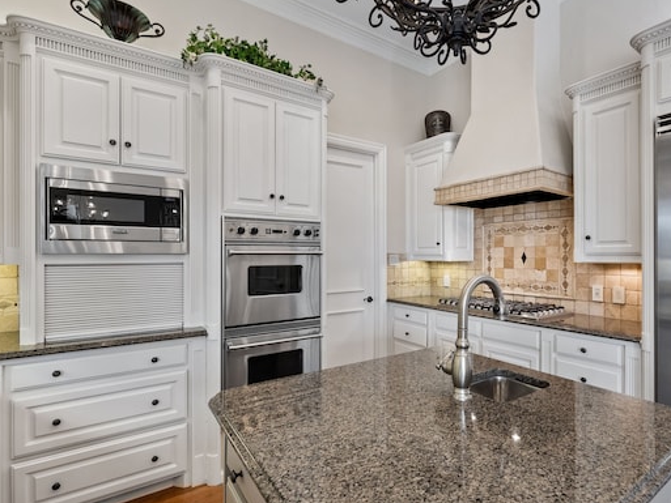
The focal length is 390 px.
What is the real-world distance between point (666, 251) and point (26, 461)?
331 centimetres

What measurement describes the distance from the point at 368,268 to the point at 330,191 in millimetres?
815

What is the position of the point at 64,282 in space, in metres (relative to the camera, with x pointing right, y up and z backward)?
(-1.44, -0.17, -2.21)

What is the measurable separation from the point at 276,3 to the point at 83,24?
1391mm

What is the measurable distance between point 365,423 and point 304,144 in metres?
2.14

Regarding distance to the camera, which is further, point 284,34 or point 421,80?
point 421,80

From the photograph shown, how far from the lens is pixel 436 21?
1319 millimetres

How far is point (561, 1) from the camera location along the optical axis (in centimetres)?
296

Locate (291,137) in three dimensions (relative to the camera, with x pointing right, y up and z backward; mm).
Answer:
(-299, 784, -2746)

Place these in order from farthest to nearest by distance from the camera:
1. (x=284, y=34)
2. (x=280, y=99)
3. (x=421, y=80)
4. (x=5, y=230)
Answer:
(x=421, y=80)
(x=284, y=34)
(x=280, y=99)
(x=5, y=230)

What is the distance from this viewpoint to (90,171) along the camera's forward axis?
2238 millimetres

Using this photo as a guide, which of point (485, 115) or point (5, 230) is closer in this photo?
point (5, 230)

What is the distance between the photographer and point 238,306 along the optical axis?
8.30 feet

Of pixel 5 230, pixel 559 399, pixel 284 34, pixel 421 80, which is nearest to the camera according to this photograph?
pixel 559 399

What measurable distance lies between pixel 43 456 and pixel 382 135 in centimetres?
337

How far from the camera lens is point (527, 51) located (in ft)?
9.35

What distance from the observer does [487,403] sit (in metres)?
1.17

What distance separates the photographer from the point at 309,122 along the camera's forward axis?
283 cm

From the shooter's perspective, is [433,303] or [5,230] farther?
[433,303]

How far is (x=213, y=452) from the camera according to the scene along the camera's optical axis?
8.16ft

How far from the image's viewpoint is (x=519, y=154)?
2697mm

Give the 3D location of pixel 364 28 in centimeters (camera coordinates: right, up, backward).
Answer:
(27, 201, -354)

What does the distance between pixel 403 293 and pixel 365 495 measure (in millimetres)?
3289
